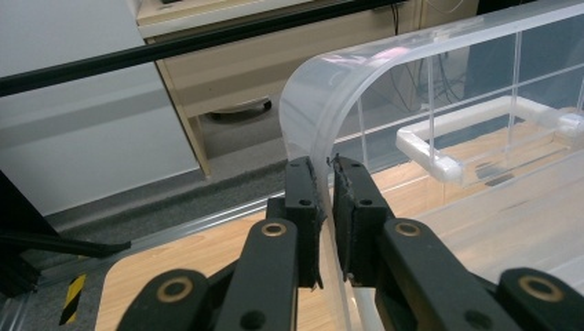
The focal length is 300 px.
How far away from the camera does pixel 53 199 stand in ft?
4.163

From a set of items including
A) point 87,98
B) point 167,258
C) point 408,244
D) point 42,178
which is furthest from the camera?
point 42,178

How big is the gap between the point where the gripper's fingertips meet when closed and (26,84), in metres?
0.961

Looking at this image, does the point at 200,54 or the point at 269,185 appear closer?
the point at 200,54

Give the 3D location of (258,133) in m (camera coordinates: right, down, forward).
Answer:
(-0.197, -0.184, 1.732)

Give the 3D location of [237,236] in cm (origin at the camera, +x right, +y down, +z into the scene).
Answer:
(-7.5, 9.7, 40.8)

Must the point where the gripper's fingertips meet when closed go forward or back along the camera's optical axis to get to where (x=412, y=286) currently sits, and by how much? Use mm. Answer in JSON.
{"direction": "back", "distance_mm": 56}

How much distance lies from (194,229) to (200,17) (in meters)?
0.814

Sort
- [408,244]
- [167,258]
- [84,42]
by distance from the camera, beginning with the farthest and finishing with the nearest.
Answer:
[84,42] → [167,258] → [408,244]

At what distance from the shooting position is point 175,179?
141.0cm

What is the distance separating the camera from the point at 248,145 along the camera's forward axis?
165.2 centimetres

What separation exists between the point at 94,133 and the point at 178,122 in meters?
0.318

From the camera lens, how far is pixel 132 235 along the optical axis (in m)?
1.254

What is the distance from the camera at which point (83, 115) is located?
44.32 inches

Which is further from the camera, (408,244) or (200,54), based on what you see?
(200,54)

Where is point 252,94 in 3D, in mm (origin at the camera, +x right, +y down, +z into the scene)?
(-178, -316, 1342)

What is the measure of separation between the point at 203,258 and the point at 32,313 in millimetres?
1082

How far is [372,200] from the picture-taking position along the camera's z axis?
0.266 ft

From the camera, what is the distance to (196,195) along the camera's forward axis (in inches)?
55.00

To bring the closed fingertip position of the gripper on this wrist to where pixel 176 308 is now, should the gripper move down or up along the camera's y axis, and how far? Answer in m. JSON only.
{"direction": "down", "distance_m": 0.018}

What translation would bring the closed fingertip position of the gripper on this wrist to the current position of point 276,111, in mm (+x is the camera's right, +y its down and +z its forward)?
(-113, -350, 1791)

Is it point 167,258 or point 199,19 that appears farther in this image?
point 199,19

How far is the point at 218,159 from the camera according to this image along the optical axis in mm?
1589

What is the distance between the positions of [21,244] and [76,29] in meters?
0.755

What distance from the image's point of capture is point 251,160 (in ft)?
5.084

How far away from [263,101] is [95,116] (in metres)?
0.981

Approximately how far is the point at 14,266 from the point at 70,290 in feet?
0.668
